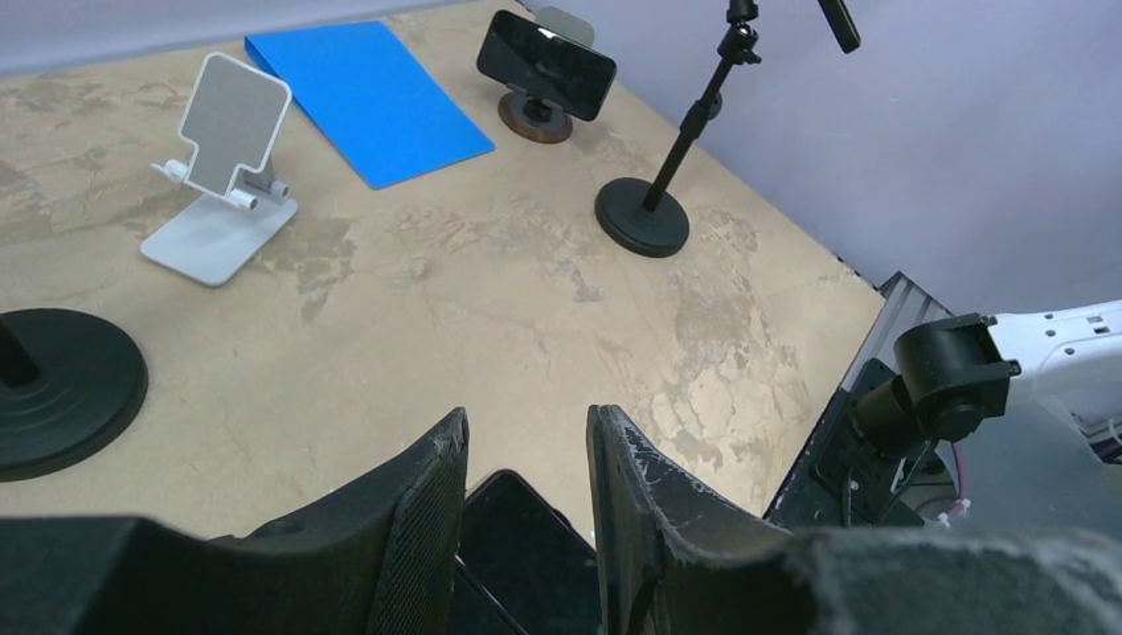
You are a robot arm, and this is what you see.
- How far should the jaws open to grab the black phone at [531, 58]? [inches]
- The black phone at [531, 58]: about 2.6 in.
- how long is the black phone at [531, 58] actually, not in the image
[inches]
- Probably 5.6 in.
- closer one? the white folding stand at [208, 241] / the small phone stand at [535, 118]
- The white folding stand is closer.
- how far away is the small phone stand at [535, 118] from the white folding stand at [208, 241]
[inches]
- Around 15.0 in.
